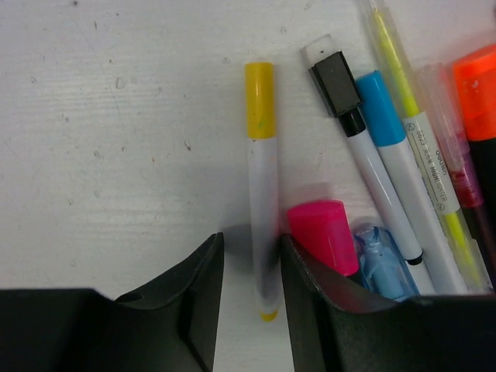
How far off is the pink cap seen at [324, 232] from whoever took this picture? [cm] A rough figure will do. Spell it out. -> thirteen centimetres
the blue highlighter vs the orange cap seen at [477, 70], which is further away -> the blue highlighter
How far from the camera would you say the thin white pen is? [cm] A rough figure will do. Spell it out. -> thirteen centimetres
